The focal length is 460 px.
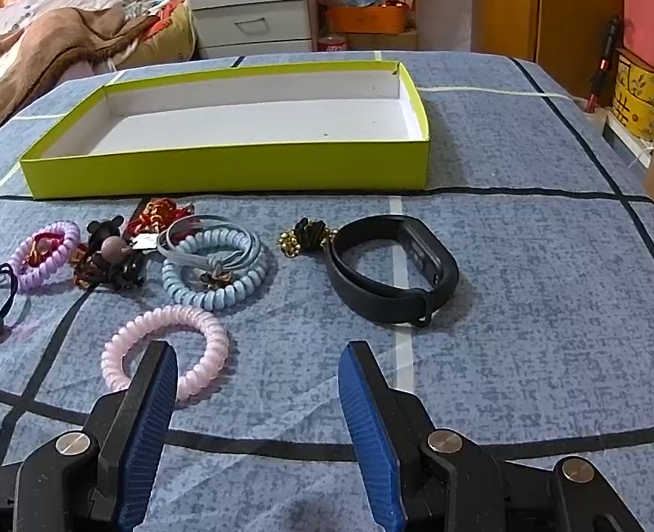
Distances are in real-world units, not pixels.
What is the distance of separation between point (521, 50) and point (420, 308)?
3.691ft

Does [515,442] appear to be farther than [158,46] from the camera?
No

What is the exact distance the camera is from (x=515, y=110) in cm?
35.5

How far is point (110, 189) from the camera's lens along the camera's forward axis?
10.89 inches

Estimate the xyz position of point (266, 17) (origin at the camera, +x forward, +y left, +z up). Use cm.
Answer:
(129.5, 16.8, 77.7)

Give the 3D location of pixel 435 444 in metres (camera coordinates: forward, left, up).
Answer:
(0.081, -0.021, -0.033)

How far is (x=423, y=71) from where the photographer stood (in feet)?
1.381

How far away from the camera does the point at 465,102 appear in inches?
14.44

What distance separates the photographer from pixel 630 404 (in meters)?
0.154

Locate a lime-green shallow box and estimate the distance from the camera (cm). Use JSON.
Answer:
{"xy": [228, 170], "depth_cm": 26.4}

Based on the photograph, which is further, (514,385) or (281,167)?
(281,167)

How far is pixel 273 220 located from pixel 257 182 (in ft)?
0.102

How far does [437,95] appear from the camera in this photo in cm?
38.0

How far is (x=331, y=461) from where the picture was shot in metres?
0.150

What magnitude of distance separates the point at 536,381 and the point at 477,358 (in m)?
0.027

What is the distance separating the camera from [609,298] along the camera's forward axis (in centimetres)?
19.7

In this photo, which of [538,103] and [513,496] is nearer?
[513,496]

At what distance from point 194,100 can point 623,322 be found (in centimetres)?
36.7

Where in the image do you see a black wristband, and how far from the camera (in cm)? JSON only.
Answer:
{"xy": [391, 270], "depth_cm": 22.3}

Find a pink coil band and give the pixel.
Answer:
(216, 344)
